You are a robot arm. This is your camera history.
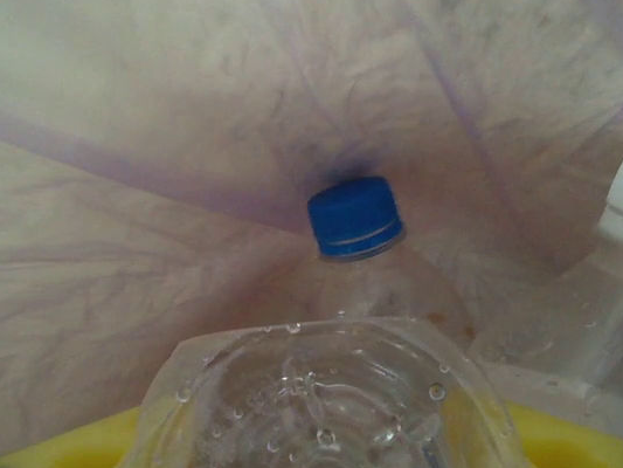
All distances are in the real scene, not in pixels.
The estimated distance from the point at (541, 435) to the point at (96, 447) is 2.6 inches.
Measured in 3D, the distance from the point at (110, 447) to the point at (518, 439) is 2.4 inches.
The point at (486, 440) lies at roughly 2.7 inches from the camera.
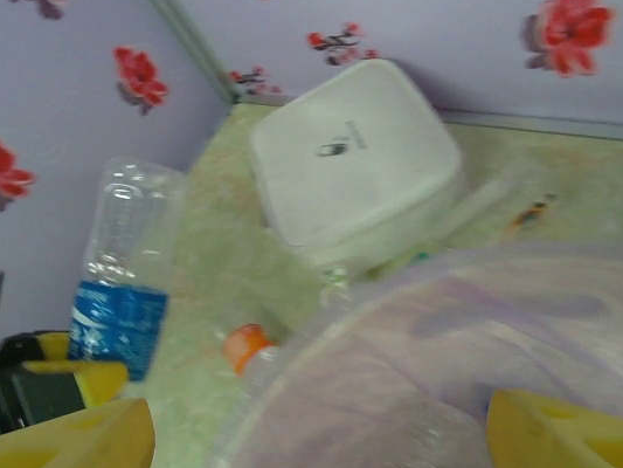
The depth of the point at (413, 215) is 19.6 inches.
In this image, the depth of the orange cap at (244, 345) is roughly 19.8 inches.
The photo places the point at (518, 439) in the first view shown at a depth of 2.6 inches.
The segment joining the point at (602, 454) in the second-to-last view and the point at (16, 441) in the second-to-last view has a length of 5.5 inches.
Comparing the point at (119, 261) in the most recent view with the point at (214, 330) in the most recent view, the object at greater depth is the point at (214, 330) in the most recent view.
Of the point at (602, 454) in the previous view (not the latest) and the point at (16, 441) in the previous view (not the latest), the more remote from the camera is the point at (16, 441) in the previous view (not the latest).
